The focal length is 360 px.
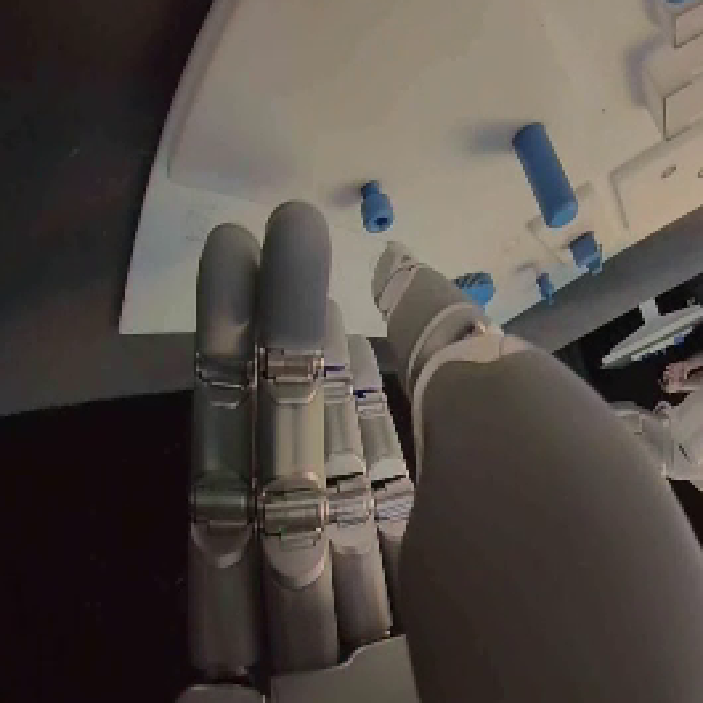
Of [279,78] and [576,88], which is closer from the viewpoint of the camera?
[279,78]

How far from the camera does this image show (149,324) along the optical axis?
201 millimetres

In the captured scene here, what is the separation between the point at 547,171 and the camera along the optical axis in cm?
12.9

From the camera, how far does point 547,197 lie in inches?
5.06

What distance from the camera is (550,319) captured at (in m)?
0.479

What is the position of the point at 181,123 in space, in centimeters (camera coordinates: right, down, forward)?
(-5.8, -6.0, 10.8)

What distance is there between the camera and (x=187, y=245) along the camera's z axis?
0.164 meters

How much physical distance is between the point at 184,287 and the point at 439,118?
0.462ft

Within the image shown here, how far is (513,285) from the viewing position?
320mm

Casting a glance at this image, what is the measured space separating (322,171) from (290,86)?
37 mm

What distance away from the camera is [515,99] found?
128mm

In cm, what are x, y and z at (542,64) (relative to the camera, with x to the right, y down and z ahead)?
(6.9, -9.8, 11.7)

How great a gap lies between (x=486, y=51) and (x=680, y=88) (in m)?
0.096

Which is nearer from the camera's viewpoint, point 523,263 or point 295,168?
point 295,168

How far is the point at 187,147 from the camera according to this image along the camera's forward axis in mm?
113

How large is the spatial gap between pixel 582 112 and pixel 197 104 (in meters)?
0.168

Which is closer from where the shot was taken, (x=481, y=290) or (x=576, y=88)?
(x=576, y=88)

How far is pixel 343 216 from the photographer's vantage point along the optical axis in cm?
17.0

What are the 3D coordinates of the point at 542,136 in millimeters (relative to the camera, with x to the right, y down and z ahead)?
(78, -80, 134)

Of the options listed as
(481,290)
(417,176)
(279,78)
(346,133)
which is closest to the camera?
(279,78)

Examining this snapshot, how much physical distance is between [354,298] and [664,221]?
303 millimetres

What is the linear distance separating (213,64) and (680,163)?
0.276 meters

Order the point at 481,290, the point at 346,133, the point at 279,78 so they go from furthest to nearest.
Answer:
1. the point at 481,290
2. the point at 346,133
3. the point at 279,78
